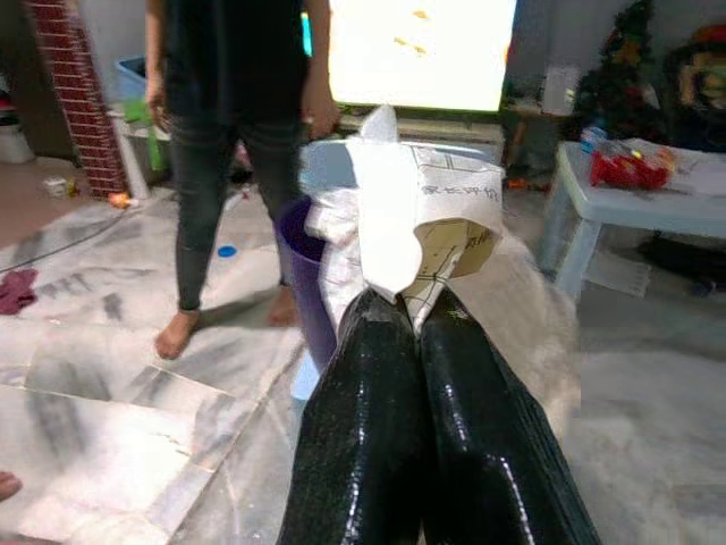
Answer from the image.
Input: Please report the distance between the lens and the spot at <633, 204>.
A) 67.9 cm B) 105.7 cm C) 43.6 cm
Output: B)
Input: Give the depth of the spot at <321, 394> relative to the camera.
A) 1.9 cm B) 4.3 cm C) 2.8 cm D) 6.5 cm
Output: D)
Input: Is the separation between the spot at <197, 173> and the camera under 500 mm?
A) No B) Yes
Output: A)
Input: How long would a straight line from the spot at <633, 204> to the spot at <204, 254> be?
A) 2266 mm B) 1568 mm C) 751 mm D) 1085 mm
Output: D)
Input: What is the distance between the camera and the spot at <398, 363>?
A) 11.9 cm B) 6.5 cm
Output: B)
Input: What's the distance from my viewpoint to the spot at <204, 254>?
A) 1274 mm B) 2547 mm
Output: A)
